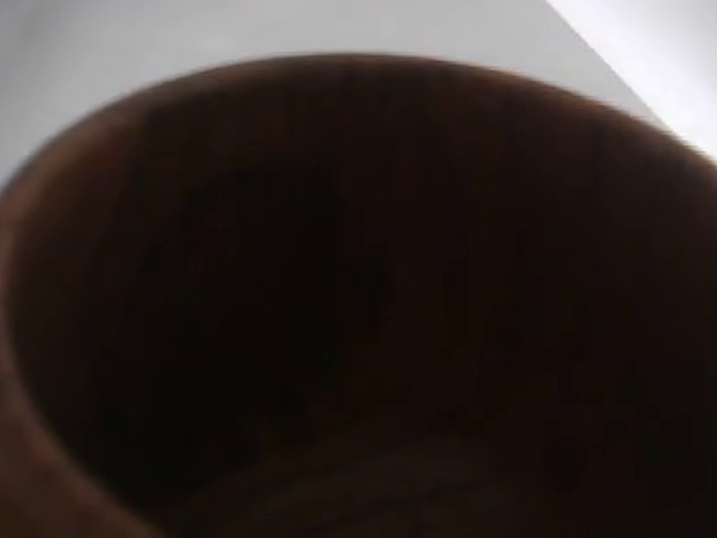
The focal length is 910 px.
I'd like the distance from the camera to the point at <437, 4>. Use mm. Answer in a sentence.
From where the picture was taken, the point at <437, 4> is about 370mm away.
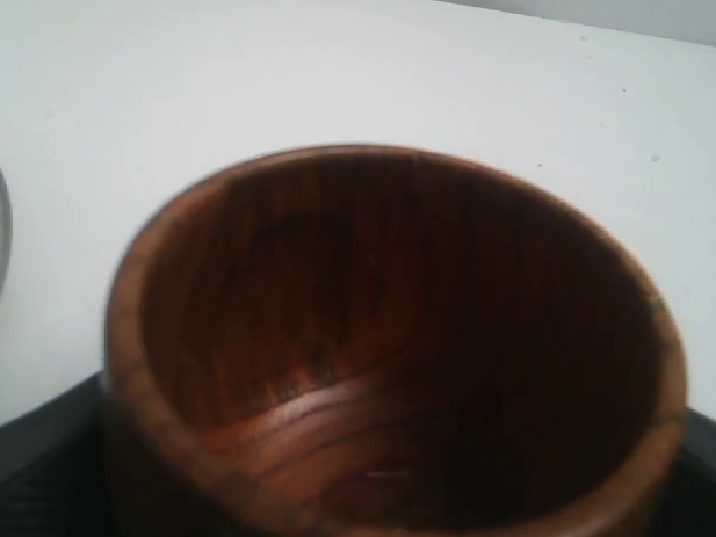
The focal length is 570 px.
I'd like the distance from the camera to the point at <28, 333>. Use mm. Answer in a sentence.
From where the picture was taken, the point at <28, 333> is about 160mm away.
